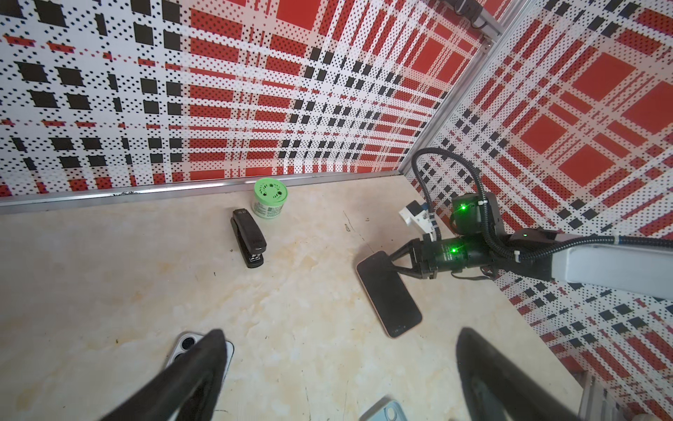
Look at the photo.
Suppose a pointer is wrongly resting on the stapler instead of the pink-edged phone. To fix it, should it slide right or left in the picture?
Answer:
Right
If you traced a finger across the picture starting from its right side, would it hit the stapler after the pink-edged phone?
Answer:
Yes
